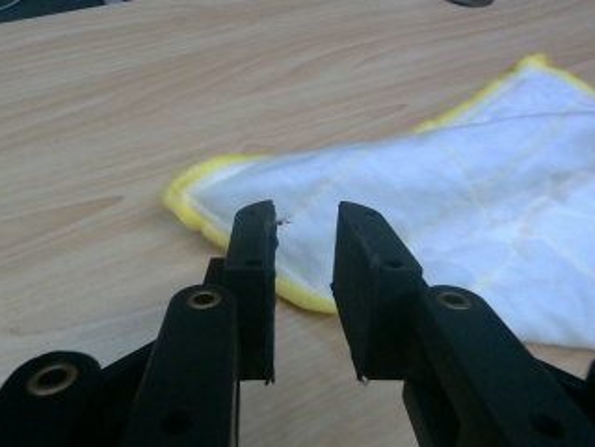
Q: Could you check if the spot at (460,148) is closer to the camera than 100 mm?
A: No.
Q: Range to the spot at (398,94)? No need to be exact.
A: 264 mm.
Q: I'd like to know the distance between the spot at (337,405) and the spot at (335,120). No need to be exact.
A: 159 mm.
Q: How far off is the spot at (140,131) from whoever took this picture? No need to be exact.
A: 224 mm.
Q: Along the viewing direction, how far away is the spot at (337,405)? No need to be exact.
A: 149 mm.
